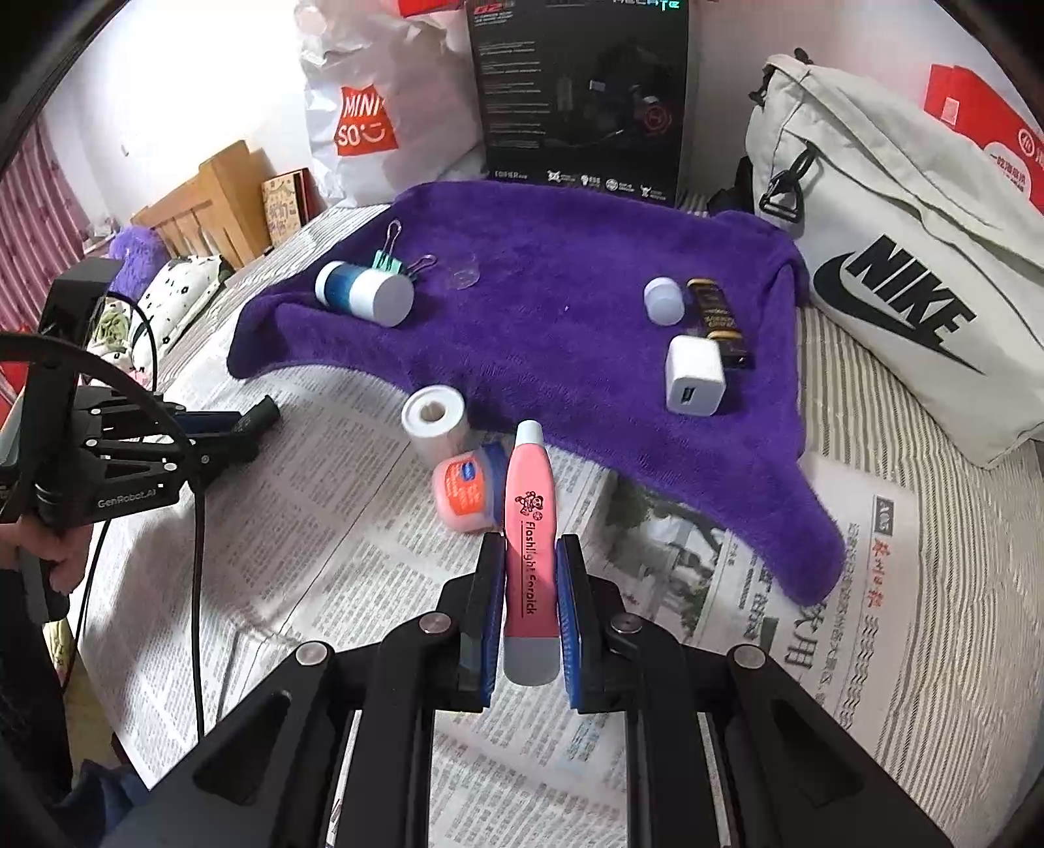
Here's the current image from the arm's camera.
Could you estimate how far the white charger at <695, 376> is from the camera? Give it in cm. 17.1
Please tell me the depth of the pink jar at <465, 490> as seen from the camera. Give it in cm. 16.1
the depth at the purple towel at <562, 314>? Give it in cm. 24.0
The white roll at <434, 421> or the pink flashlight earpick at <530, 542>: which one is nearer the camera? pink flashlight earpick
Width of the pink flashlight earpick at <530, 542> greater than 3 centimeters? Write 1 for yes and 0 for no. 0
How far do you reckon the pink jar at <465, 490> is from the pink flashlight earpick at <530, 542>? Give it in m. 0.052
